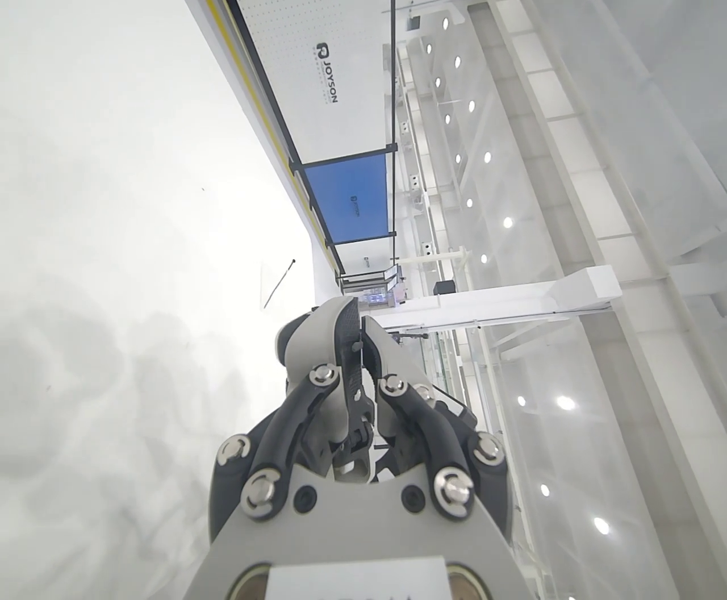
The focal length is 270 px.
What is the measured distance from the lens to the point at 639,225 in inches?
87.25

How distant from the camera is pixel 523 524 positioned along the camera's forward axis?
149.89 inches

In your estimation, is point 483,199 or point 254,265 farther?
point 483,199

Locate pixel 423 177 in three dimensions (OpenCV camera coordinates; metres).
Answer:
(1.304, -2.709, 5.065)

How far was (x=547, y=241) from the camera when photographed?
10.517 ft

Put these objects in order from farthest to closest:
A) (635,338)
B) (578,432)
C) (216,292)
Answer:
1. (578,432)
2. (635,338)
3. (216,292)

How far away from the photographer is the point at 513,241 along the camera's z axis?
379.5cm

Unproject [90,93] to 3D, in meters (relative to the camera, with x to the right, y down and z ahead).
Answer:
(-0.193, -0.160, 0.175)

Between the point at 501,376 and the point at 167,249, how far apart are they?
5.204 m

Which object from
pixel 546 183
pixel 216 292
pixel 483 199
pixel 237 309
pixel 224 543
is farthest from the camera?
pixel 483 199

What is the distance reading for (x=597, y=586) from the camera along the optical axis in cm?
250.6

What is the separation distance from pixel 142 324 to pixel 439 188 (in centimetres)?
573.3

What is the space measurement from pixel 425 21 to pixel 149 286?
21.785ft

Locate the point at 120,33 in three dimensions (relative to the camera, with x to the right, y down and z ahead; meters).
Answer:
(-0.196, -0.232, 0.197)

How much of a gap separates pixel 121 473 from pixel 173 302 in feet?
0.462

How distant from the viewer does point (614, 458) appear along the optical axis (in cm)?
240.8

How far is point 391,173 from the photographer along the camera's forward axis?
260.5 cm

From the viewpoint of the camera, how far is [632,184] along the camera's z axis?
86.91 inches

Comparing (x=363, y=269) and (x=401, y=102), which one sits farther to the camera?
(x=401, y=102)

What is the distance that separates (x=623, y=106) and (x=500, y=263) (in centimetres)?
217.2

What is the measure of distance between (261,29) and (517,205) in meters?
3.588

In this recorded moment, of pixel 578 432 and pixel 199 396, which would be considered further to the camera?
pixel 578 432

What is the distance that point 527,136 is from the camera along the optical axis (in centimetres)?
335.5
